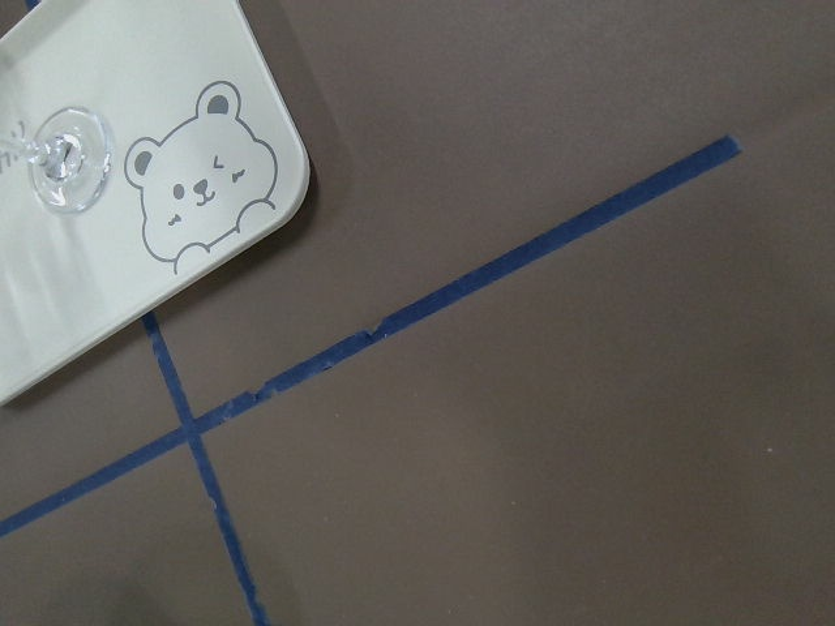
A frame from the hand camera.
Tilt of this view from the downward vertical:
20 degrees
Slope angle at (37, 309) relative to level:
1 degree
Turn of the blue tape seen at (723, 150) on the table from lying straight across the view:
26 degrees
